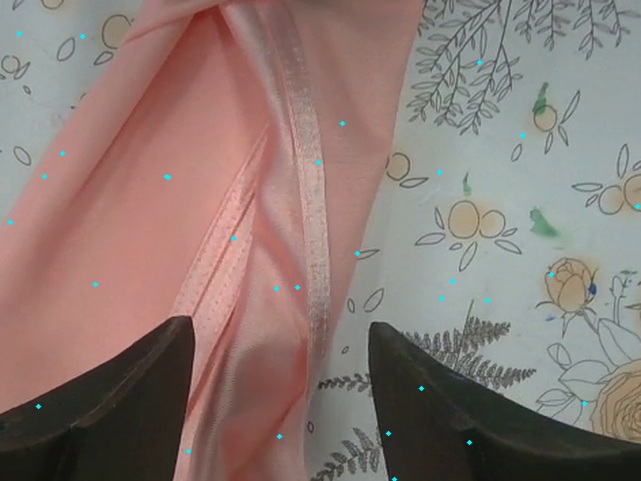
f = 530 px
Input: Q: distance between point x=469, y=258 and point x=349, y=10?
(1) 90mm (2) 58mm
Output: 1
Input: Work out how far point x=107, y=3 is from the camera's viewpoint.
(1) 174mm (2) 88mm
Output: 1
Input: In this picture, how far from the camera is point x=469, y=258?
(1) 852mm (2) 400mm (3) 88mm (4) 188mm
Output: 4
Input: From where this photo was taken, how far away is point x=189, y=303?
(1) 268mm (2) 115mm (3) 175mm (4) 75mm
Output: 3
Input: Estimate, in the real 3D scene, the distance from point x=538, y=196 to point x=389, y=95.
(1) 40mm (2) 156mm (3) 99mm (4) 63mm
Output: 4
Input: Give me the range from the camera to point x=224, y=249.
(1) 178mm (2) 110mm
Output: 1
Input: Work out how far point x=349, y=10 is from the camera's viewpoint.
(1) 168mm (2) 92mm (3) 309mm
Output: 1
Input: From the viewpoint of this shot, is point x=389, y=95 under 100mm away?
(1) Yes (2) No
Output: 2
